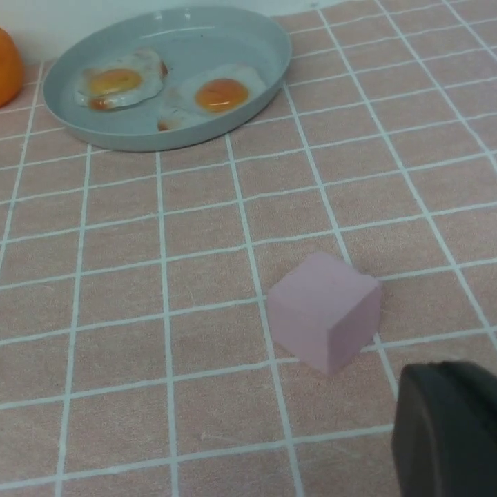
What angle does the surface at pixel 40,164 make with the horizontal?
approximately 0°

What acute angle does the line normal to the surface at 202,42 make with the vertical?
approximately 7°

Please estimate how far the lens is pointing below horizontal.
approximately 43°

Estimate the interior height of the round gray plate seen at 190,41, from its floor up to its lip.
approximately 1.6cm

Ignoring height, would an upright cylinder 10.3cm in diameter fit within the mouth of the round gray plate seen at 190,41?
yep

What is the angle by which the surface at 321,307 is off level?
approximately 3°

